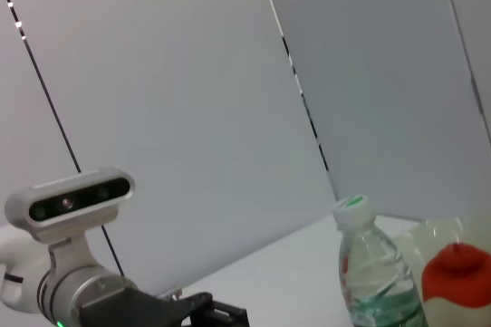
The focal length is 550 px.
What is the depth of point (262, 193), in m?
0.984
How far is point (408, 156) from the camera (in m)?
0.822
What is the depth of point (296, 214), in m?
1.013
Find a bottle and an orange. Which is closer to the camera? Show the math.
Bottle: at (380, 304), depth ≈ 42.9 cm
Orange: at (462, 273), depth ≈ 54.0 cm
Depths: 42.9 < 54.0
Answer: bottle
